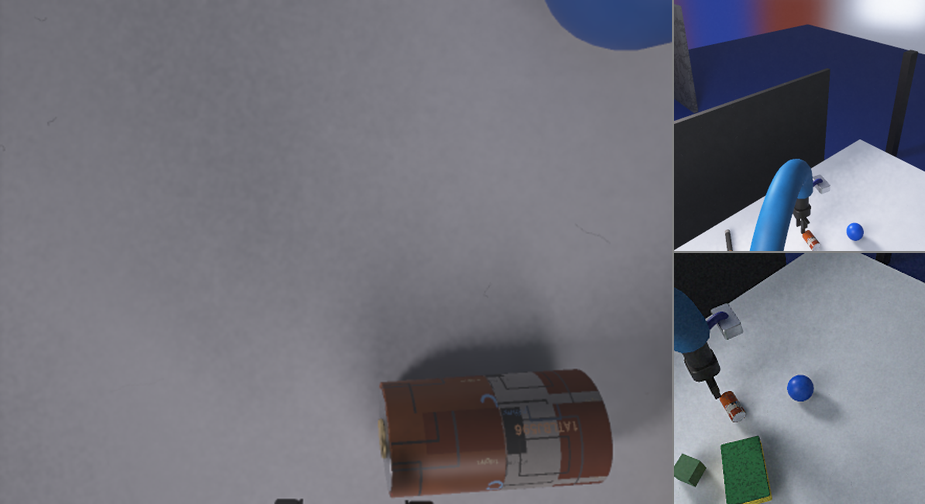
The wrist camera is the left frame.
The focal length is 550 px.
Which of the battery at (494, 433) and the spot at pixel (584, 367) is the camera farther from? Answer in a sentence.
Between the spot at pixel (584, 367) and the battery at (494, 433), the one that lies farther from the camera is the spot at pixel (584, 367).
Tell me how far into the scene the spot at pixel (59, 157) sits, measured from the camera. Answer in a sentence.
The spot at pixel (59, 157) lies at roughly 7.1 inches from the camera.
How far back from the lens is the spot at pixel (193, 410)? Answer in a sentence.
The spot at pixel (193, 410) lies at roughly 7.1 inches from the camera.
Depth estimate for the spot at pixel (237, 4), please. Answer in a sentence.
The camera depth at the spot at pixel (237, 4) is 7.2 inches.
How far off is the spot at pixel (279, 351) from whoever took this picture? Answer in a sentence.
The camera is separated from the spot at pixel (279, 351) by 7.2 inches.
